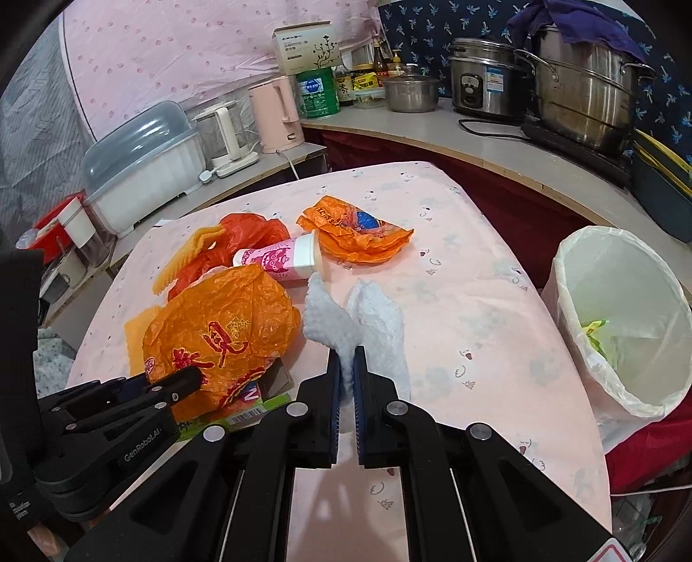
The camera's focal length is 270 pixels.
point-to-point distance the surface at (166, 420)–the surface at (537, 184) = 486 millimeters.
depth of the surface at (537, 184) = 312 millimeters.
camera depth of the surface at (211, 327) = 169 millimeters.
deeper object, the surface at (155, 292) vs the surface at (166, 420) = The surface at (155, 292).
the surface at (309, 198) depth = 411 millimeters.
